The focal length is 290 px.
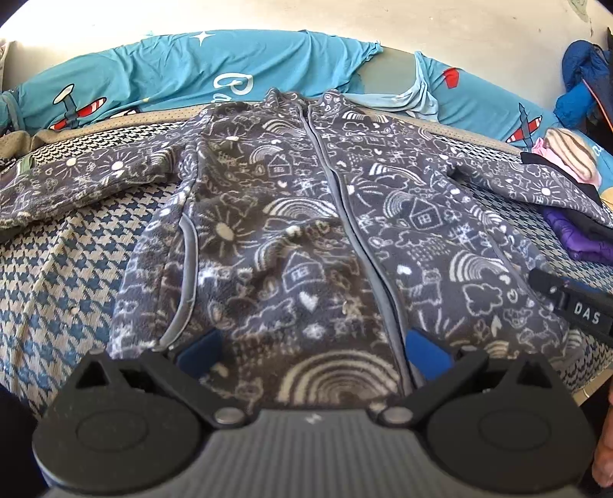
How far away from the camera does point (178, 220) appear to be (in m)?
0.19

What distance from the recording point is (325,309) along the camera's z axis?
0.516 ft

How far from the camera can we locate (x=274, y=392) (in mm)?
129

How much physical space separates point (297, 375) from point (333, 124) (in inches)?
15.88

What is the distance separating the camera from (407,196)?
26.7 cm

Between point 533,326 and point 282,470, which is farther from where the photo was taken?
point 533,326

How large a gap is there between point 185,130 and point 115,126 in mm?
219

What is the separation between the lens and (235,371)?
134mm

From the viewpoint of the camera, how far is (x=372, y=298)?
177 mm

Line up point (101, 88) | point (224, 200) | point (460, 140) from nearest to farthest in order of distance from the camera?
point (224, 200)
point (101, 88)
point (460, 140)

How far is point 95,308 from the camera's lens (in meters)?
0.16

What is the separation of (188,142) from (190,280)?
0.21 m

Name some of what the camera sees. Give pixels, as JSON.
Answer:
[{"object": "grey doodle-print fleece jacket", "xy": [306, 214]}]

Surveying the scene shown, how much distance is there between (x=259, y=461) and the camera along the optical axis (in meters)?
0.04

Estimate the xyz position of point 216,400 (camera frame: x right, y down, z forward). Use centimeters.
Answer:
(-2.5, 3.5, 6.4)

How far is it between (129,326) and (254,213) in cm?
14.2

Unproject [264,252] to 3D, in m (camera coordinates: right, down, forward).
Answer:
(-0.032, -0.008, 0.186)

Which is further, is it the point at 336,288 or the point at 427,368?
the point at 336,288
